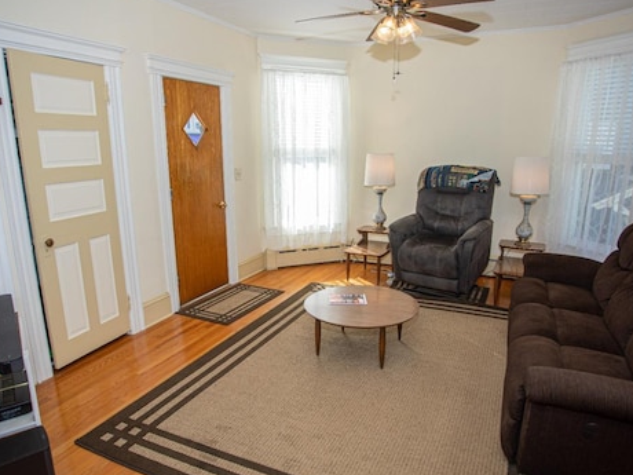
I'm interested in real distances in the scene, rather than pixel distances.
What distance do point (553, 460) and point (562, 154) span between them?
132 inches

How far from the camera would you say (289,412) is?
2421 mm

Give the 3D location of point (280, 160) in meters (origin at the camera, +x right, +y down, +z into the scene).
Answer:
(-0.42, -0.88, 4.94)

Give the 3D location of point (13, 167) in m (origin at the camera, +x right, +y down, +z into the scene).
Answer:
(-1.79, -0.41, 2.56)

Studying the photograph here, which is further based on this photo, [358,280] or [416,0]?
[358,280]

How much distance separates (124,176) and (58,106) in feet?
2.16

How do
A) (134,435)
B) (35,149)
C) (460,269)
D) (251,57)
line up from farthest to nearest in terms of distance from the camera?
1. (251,57)
2. (460,269)
3. (35,149)
4. (134,435)

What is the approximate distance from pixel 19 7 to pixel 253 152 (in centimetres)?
257

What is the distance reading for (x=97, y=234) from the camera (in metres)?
3.12

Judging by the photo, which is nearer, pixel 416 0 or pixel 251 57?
pixel 416 0

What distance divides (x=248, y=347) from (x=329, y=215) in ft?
8.04

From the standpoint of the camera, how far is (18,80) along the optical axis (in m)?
2.55

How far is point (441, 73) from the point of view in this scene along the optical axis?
4.80m

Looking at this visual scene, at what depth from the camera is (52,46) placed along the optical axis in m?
2.71

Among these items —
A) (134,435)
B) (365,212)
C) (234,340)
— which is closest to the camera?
(134,435)

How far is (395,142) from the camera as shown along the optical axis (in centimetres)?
517

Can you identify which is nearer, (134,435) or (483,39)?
(134,435)

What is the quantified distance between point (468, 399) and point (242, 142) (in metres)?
3.41

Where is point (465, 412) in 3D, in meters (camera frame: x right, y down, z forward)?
(0.85, 1.00, 2.38)

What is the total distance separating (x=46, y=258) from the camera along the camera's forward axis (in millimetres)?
2761

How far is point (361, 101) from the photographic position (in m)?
5.24

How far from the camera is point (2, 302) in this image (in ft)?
7.31

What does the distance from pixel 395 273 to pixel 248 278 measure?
166 cm
